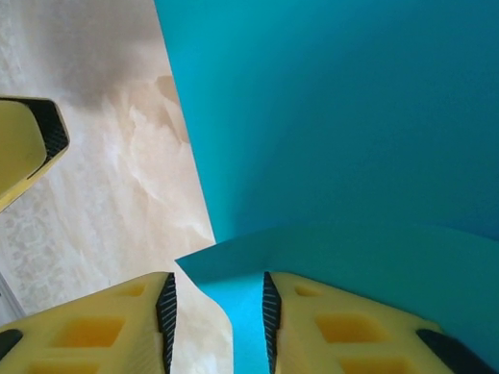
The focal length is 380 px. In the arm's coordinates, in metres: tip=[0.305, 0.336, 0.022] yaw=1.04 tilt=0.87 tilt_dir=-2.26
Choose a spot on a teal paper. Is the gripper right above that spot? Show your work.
Teal paper: at (461, 280)
Going straight down, the gripper lands at: (228, 285)
Gap right in the image ≈ 0.046 m
Gap up in the image ≈ 0.025 m
Image right, in the arm's axes = (cos(yaw), sin(yaw)) = (cos(1.04), sin(1.04)) = (0.506, 0.862)
Image up, in the arm's axes = (-sin(yaw), cos(yaw)) = (-0.862, 0.506)
Move = gap right × image right + gap up × image up = 0.046 × (0.506, 0.862) + 0.025 × (-0.862, 0.506) = (0.002, 0.052) m
New position = tip + move = (0.305, 0.336) + (0.002, 0.052) = (0.307, 0.388) m
Length of the move = √(0.002² + 0.052²) = 0.052 m
Lined up (within 0.02 m)? 0.052 ≥ 0.02, so no
